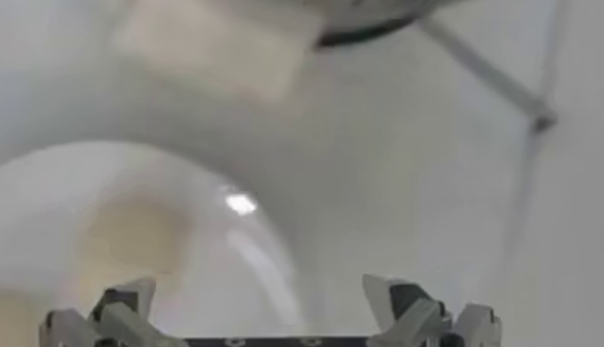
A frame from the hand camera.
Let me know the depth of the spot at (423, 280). 0.474 meters.
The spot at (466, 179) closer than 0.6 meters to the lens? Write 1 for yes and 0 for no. 1
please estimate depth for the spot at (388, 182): 0.464 meters.
